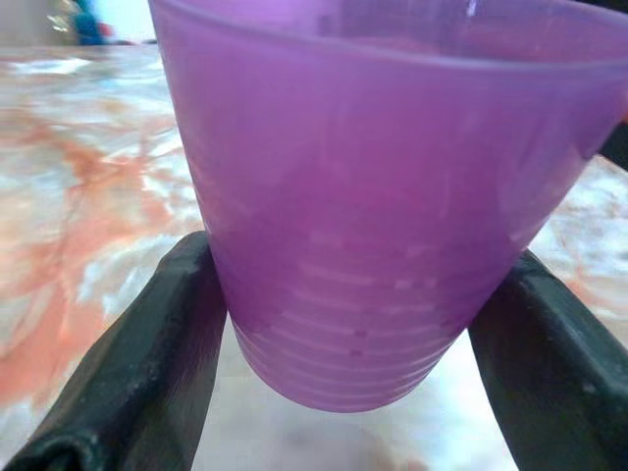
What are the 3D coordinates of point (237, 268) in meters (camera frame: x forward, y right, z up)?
(0.067, -0.014, -0.006)

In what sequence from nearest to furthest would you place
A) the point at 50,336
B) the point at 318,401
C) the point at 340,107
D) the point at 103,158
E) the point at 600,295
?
the point at 340,107 → the point at 318,401 → the point at 50,336 → the point at 600,295 → the point at 103,158

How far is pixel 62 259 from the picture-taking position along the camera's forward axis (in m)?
0.210

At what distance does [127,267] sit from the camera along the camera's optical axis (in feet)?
0.675

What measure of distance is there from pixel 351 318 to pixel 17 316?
0.183 m

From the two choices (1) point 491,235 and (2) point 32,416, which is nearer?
(1) point 491,235

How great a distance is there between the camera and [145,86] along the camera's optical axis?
49.9 cm

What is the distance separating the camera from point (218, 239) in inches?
2.63

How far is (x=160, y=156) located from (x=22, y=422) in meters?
0.227

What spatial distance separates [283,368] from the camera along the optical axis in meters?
0.083

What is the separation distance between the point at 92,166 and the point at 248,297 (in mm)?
293

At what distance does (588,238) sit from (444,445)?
18.4cm

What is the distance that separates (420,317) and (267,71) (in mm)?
44

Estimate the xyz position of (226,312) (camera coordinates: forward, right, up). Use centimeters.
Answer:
(8.8, -2.1, -1.7)

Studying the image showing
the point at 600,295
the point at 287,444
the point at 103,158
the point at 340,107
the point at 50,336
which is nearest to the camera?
the point at 340,107

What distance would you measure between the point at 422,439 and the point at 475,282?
0.092 metres

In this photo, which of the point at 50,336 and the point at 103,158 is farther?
the point at 103,158

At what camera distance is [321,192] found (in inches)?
2.01

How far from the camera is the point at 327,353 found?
0.072 m

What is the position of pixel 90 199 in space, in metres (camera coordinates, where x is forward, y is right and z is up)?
(0.263, -0.153, 0.023)

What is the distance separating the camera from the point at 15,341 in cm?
16.5

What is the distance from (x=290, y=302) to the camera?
0.064 meters
